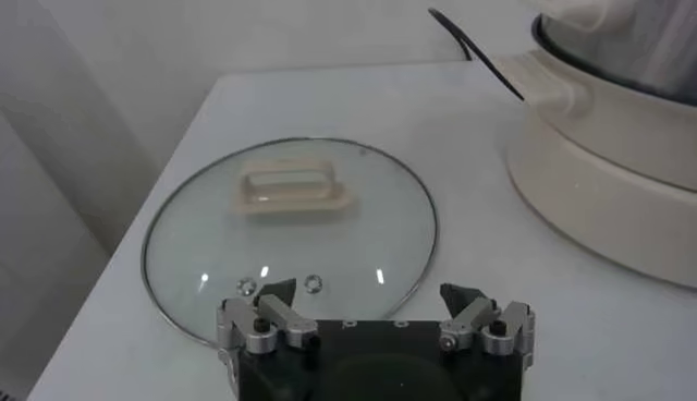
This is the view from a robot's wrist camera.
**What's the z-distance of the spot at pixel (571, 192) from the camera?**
The depth is 29.2 cm.

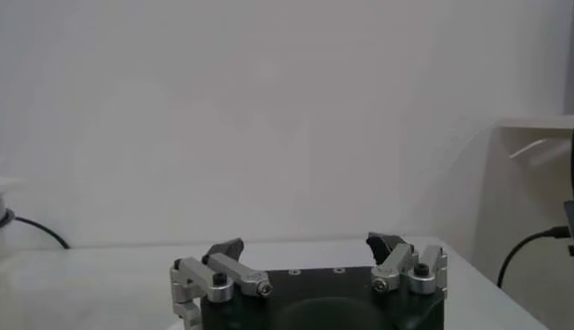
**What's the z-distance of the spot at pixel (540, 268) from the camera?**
The depth is 51.8 cm.

